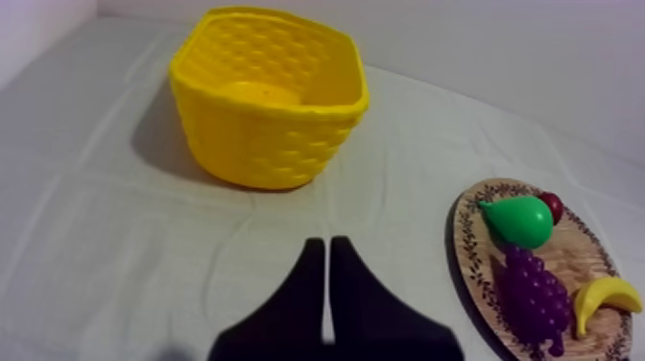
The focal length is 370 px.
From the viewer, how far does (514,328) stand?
316 millimetres

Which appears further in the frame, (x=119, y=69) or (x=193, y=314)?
(x=119, y=69)

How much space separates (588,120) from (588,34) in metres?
0.240

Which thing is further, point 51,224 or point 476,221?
point 476,221

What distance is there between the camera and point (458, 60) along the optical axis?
0.679 m

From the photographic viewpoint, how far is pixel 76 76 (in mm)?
447

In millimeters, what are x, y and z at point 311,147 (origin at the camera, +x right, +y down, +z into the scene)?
(-10, -32, 337)

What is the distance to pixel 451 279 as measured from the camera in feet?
1.189

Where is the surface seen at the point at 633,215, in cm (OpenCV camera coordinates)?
(68.2, 7.1, 60.0)

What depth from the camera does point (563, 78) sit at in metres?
0.685

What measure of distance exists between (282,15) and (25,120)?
0.367 m

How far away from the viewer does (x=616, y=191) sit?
65.8 cm

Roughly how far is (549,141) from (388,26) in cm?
43.6

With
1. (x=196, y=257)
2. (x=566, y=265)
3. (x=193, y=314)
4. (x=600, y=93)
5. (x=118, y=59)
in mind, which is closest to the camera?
(x=193, y=314)

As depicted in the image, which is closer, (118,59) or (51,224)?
(51,224)

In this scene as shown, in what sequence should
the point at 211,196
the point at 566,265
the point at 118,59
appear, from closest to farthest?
the point at 211,196
the point at 566,265
the point at 118,59

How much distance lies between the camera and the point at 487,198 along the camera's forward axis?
1.538 ft

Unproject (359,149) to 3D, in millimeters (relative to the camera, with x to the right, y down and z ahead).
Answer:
(50, -45, 495)

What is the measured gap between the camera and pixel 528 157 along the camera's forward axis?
2.031 ft

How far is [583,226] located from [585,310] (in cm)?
21.5

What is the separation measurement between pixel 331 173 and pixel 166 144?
198 millimetres

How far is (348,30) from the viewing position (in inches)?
25.53

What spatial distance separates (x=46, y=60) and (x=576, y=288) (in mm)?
864
